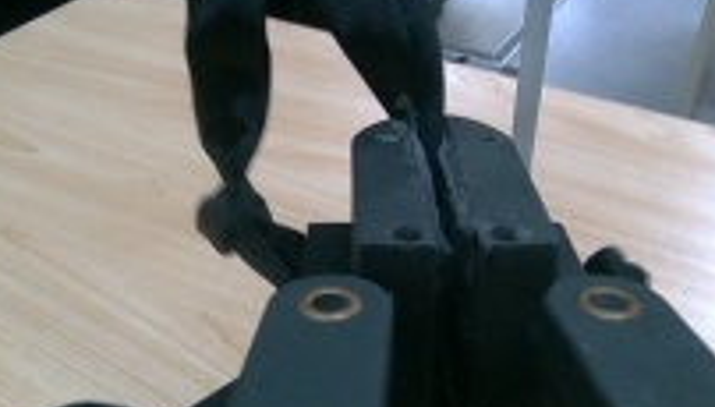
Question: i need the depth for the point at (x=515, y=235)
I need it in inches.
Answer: 3.2

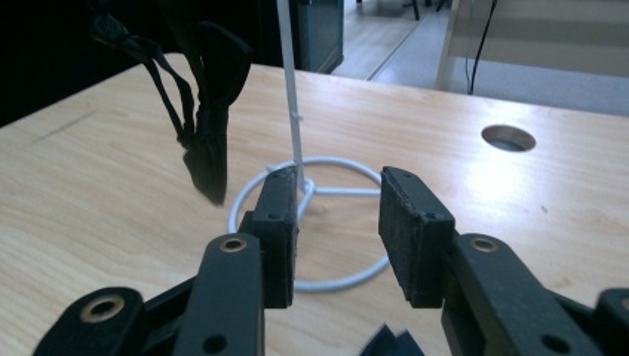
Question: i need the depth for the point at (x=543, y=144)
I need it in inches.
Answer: 12.4

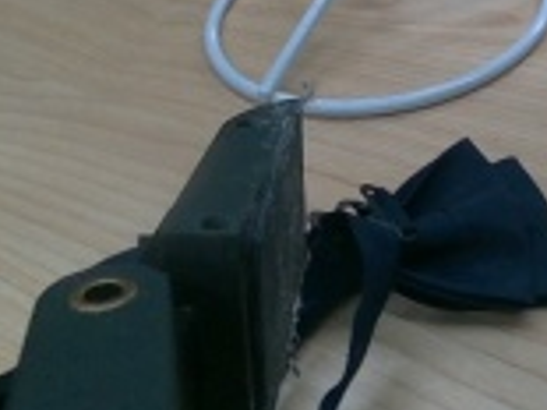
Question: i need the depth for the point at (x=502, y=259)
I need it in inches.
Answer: 7.5

